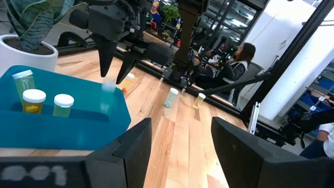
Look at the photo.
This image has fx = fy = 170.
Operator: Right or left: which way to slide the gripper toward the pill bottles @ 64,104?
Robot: left
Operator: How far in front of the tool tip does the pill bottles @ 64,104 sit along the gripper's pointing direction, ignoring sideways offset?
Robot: 14.3cm
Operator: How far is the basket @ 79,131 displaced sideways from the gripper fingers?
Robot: left by 14.6cm
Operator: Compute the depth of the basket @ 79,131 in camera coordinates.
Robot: 25.4cm
